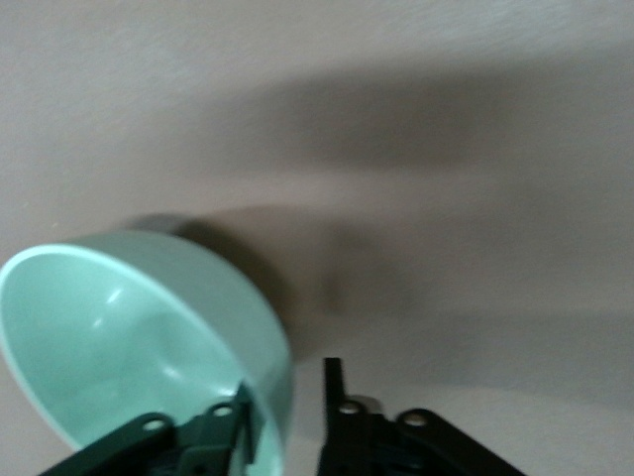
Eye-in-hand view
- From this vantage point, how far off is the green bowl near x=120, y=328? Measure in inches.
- 7.9 inches.
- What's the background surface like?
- It is a plain, pale greyish surface.
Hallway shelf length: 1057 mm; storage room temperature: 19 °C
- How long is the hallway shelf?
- 1057 mm
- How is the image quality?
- The image is somewhat blurry and dim, with soft shadows.
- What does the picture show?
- A pale green bowl is tilted on its side near two black gripper fingers, above a plain light surface.
